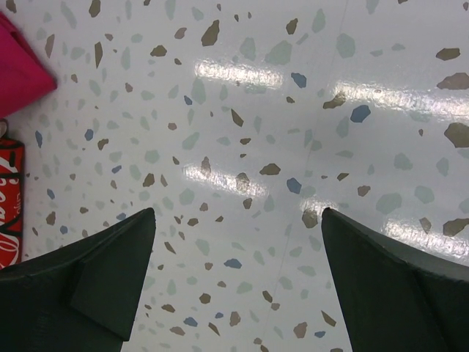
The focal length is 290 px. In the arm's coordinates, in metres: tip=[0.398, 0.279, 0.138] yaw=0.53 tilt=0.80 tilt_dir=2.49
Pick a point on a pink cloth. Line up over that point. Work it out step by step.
Pink cloth: at (25, 81)
Spot straight below the gripper: (288, 180)
Offset right in the picture: about -0.302 m
Offset up in the picture: about 0.104 m
Picture right, in the arm's axes = (cos(yaw), sin(yaw)) = (cos(0.53), sin(0.53)) = (0.863, 0.506)
Picture up, in the arm's axes = (-sin(yaw), cos(yaw)) = (-0.506, 0.863)
Move = offset right * picture right + offset up * picture up = -0.302 * (0.863, 0.506) + 0.104 * (-0.506, 0.863) = (-0.313, -0.063) m
Target = tip + move = (0.398, 0.279) + (-0.313, -0.063) = (0.085, 0.216) m
Distance to move = sqrt((-0.313)^2 + (-0.063)^2) = 0.319 m
Lined up to begin with (within 0.02 m)? 0.319 >= 0.02, so no
